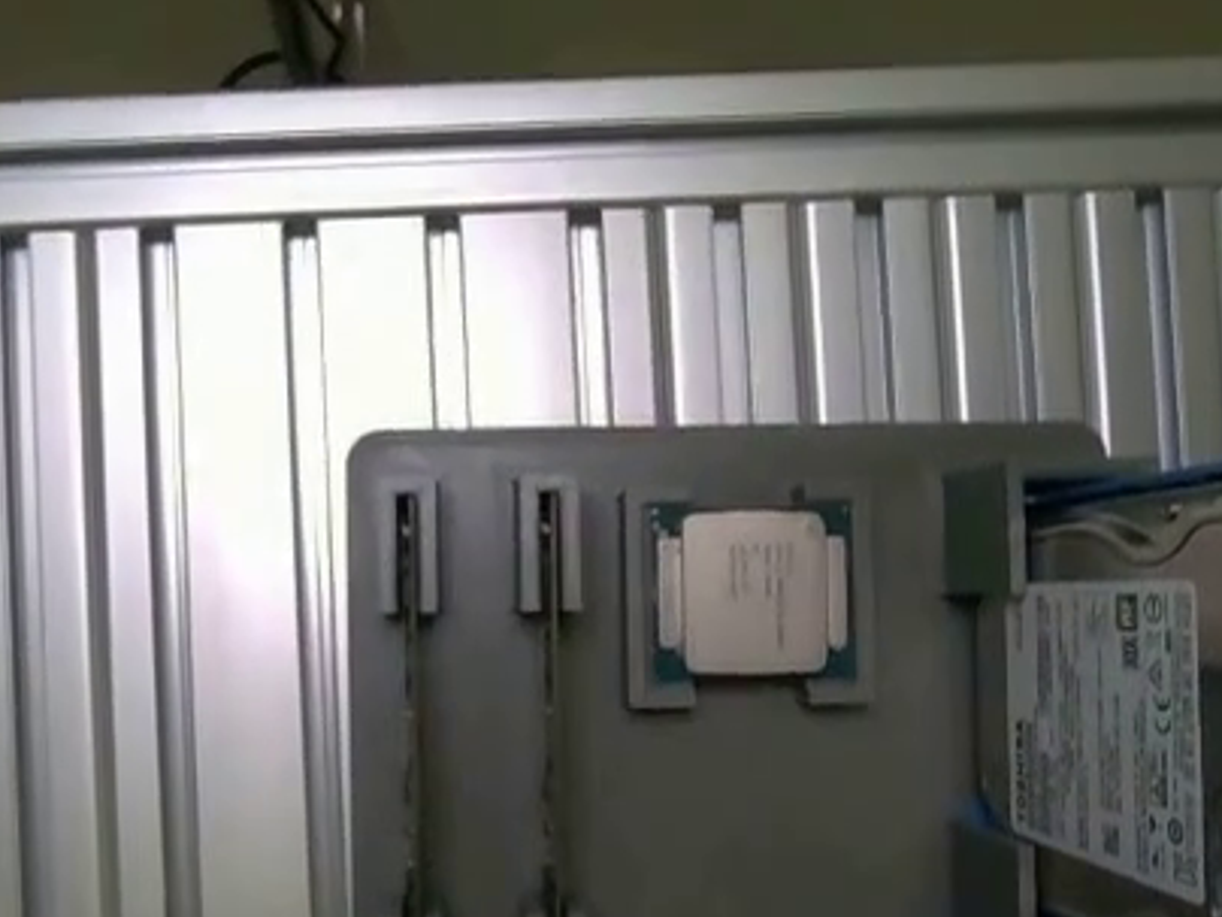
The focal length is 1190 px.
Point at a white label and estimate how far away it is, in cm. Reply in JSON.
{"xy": [1184, 773], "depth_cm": 22.8}
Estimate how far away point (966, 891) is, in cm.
30.9
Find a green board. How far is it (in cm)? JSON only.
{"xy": [552, 709], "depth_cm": 31.6}
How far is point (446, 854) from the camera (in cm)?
31.7
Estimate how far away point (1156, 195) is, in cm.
33.8
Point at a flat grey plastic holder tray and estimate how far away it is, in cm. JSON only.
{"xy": [700, 864], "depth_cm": 31.8}
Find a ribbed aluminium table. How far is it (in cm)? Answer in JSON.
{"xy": [37, 742], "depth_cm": 32.8}
